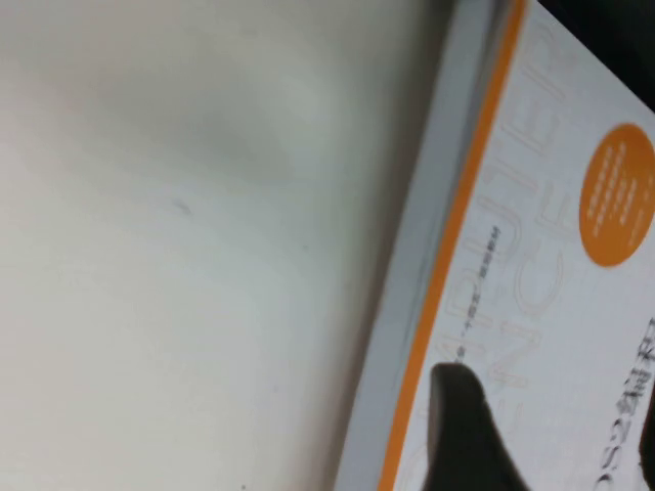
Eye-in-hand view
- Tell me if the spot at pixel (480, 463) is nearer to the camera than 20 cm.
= yes
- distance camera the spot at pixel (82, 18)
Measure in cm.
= 14.2
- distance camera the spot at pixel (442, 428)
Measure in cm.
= 8.8
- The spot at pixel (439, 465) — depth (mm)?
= 79
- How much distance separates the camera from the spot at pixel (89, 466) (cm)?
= 15.7
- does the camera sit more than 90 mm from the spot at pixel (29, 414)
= yes
